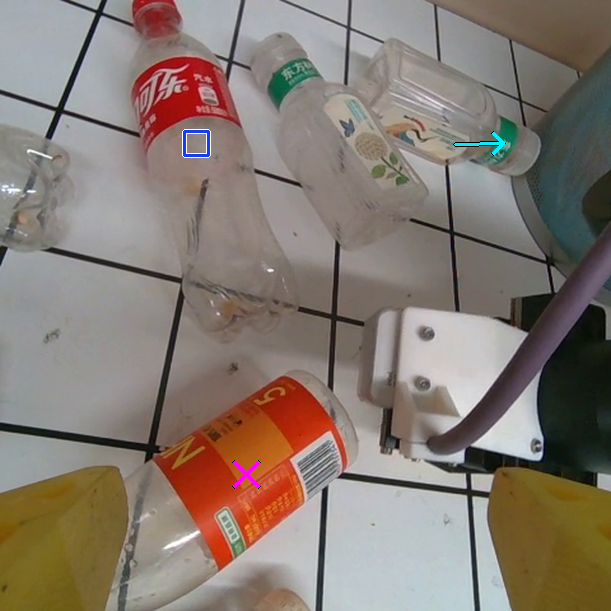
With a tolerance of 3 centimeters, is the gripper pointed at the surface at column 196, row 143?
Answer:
no
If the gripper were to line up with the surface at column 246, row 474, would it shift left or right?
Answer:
left
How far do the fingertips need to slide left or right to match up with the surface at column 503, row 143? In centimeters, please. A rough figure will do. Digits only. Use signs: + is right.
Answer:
17
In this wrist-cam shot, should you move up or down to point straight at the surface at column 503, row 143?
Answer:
up
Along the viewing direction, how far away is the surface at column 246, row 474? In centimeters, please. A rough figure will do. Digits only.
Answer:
22
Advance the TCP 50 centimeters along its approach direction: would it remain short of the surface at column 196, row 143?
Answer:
no
